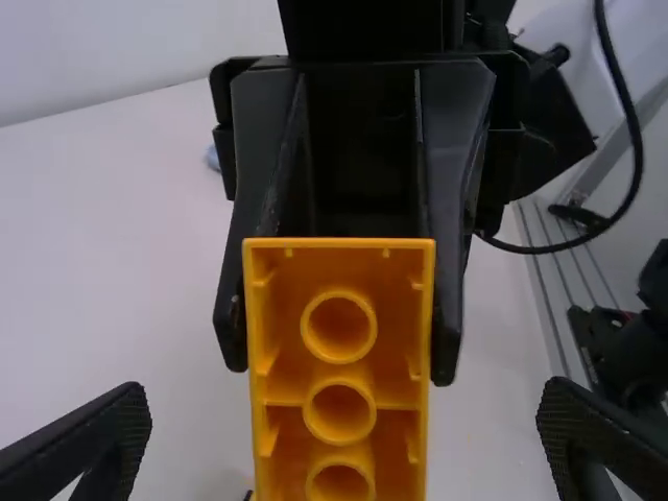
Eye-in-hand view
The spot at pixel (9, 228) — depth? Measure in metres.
0.342 m

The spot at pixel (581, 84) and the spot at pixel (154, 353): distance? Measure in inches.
12.5 in

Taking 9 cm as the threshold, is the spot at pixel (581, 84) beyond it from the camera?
yes

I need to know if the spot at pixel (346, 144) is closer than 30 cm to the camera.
yes

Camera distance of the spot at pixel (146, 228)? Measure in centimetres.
40.4 cm

